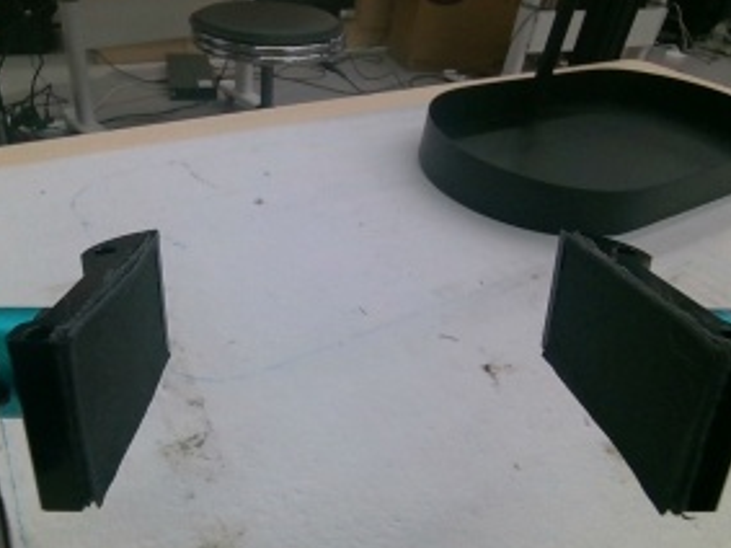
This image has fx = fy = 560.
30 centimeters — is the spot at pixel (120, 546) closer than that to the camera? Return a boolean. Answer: True
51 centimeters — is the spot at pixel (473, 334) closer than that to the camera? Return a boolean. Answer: True
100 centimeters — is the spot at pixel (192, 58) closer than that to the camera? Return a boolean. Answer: False
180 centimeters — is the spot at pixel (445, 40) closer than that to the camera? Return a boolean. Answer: False
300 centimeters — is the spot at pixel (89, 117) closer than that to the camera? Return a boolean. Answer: True
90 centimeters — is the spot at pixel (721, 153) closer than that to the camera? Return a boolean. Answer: True
